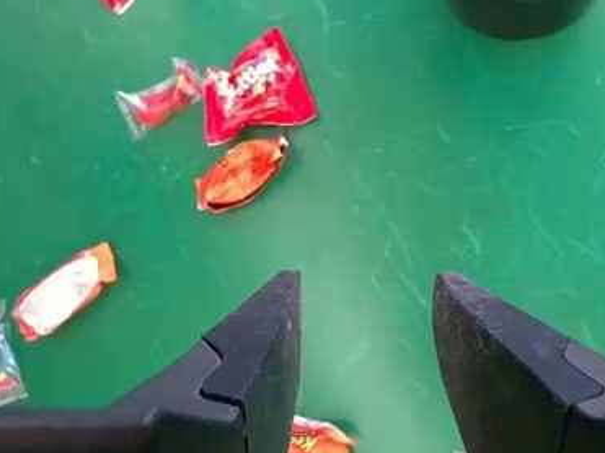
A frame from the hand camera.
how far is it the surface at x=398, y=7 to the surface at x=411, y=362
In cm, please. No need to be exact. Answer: 25 cm.
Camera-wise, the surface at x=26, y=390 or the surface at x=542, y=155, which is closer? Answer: The surface at x=542, y=155.
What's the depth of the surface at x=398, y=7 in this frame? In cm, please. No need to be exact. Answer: 38 cm.
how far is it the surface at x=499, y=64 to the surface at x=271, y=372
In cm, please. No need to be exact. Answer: 34 cm.
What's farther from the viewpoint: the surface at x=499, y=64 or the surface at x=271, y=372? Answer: The surface at x=499, y=64.
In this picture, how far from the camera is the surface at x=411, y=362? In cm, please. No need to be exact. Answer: 33 cm.
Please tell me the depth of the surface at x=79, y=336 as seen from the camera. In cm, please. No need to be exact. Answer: 40 cm.
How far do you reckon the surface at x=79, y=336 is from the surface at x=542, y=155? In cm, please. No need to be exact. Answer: 35 cm.
